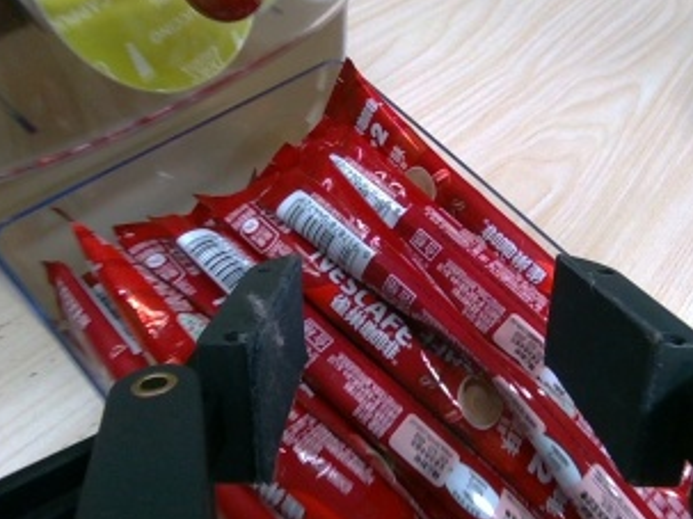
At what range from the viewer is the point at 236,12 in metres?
0.098

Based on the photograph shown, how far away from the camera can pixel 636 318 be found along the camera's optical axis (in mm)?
71

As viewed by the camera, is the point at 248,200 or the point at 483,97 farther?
the point at 483,97

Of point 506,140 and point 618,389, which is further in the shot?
point 506,140

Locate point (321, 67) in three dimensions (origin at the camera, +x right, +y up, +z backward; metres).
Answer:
(-0.008, 0.066, -0.170)

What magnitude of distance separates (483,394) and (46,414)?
0.154 m

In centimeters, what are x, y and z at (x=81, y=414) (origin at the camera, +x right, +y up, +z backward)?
(-9.5, -5.6, -18.5)

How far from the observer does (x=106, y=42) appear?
0.108m

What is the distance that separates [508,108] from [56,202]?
248 mm

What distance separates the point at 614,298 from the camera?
0.078 meters

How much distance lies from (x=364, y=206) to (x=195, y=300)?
0.181ft

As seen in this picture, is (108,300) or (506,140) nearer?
(108,300)

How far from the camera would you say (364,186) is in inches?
6.19

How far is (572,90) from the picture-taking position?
0.307 meters

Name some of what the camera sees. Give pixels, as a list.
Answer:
- clear plastic tray (40, 220)

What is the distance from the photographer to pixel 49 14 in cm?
9.9

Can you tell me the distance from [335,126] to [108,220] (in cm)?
8.1

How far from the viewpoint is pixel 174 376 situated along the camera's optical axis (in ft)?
0.222
